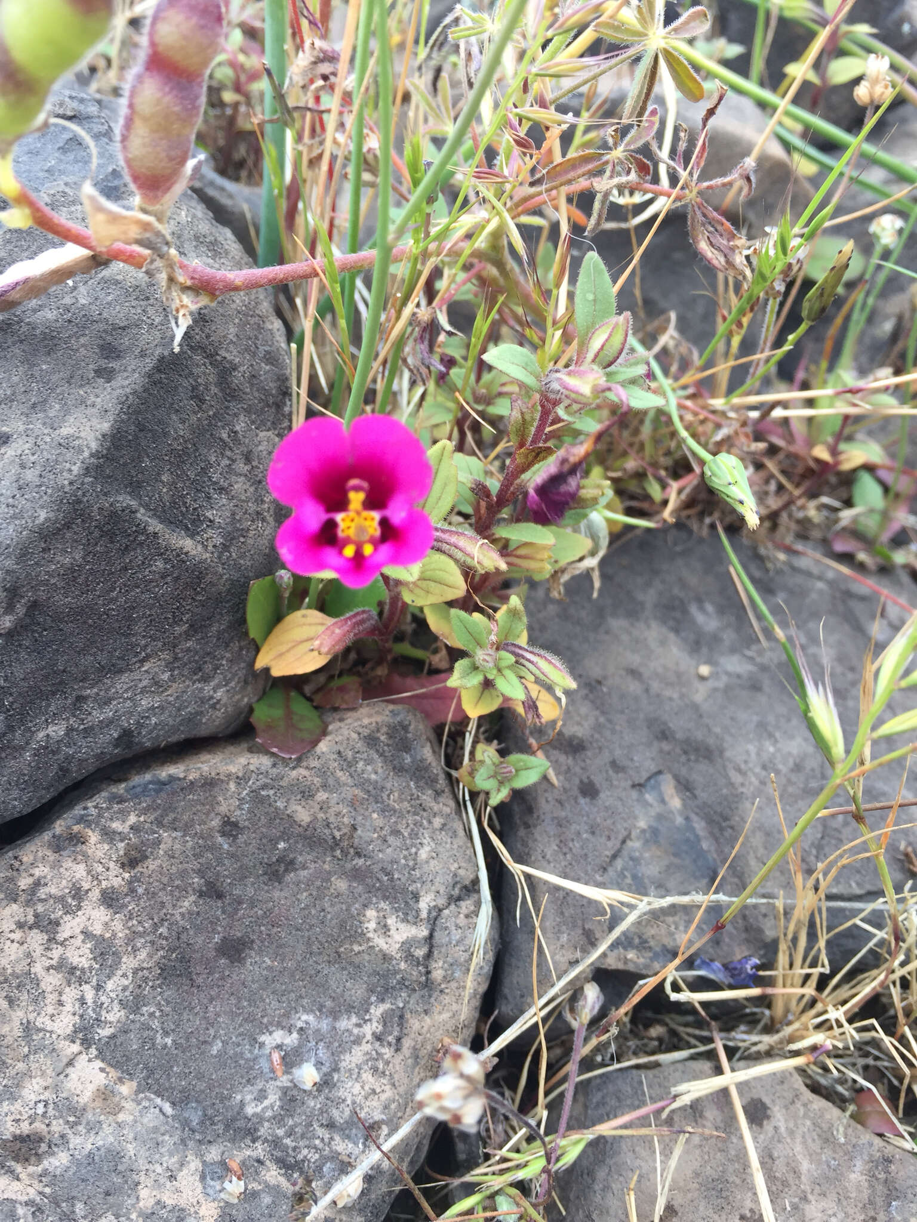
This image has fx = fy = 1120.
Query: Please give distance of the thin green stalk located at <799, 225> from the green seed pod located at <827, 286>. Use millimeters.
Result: 11 millimeters
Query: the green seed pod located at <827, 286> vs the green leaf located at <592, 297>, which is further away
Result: the green seed pod
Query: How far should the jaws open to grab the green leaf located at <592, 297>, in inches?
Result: 0.2 inches
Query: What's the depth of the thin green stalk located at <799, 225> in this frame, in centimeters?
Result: 16.3 centimeters
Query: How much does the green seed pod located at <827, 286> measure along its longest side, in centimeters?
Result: 1.4 centimeters
